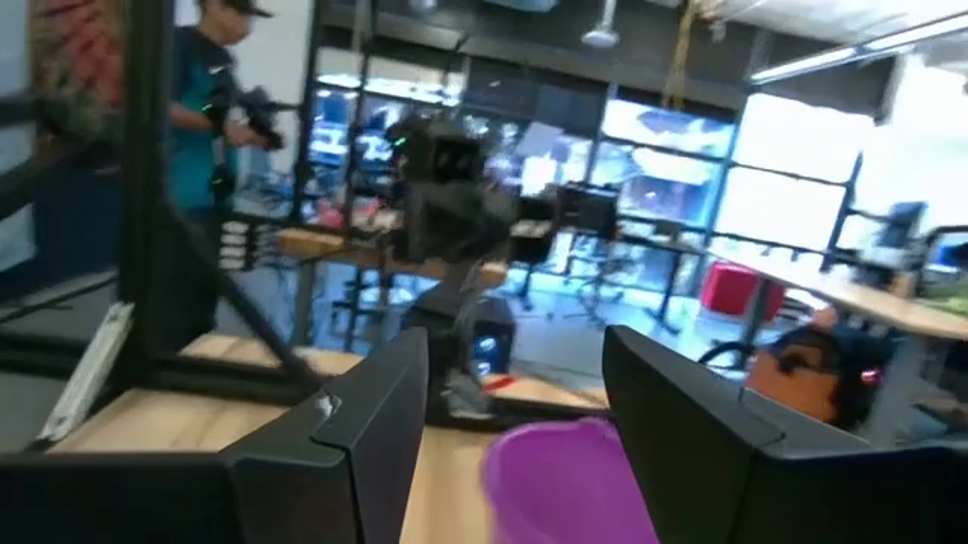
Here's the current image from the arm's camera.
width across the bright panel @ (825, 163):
0.59 m
